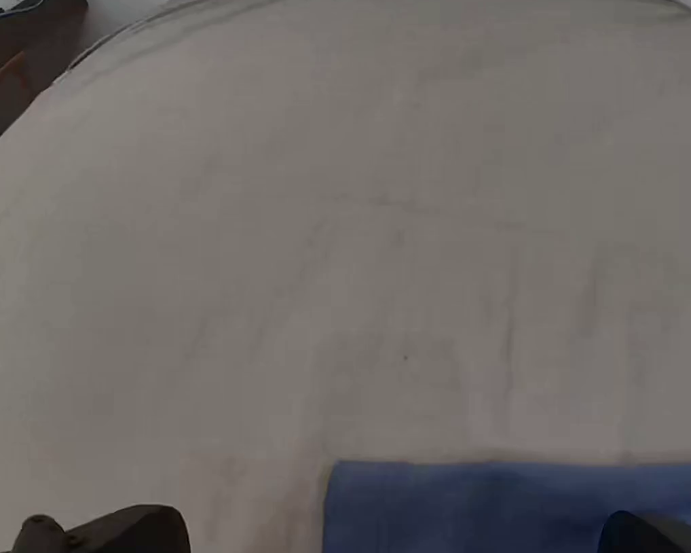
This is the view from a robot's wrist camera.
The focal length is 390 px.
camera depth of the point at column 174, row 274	6.6 in
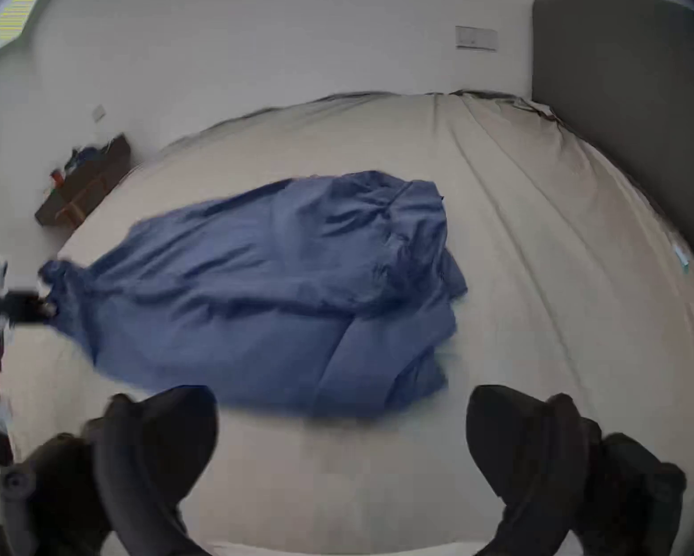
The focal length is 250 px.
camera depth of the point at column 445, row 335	7.2 in
